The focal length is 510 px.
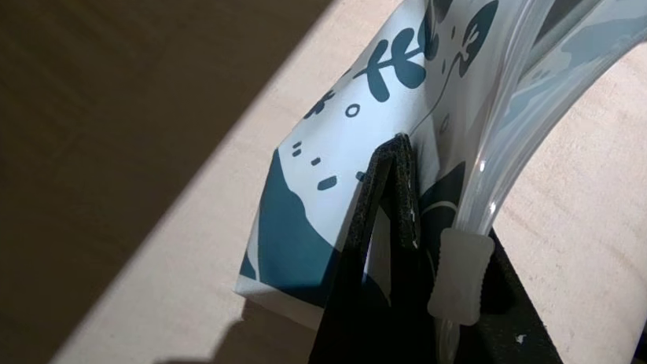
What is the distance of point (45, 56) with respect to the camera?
0.751ft

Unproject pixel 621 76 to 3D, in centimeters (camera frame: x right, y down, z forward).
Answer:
(15.0, -5.3, 24.4)

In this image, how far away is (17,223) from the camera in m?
0.21

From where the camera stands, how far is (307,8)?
0.803 ft

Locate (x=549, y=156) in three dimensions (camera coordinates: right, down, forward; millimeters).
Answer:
(105, -12, 229)

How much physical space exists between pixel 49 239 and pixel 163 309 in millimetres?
52

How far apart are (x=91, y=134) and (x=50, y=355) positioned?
0.285ft

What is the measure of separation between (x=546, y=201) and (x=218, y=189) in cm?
14.4

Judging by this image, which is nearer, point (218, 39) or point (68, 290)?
point (68, 290)

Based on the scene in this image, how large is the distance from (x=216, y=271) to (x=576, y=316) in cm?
15.1

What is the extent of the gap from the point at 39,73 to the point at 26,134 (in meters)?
0.03

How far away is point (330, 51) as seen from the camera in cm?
23.9

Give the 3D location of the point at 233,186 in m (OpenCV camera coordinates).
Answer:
(-0.037, 0.002, 0.217)

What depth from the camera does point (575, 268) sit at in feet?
0.70

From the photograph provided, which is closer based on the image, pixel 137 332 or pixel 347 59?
pixel 137 332

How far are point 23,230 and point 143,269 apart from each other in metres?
0.05

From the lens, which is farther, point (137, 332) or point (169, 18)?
point (169, 18)

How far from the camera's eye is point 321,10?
0.24 metres

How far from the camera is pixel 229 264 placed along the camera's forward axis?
208 millimetres

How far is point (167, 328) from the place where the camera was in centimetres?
20.0

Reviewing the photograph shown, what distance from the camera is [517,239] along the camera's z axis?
0.712 feet
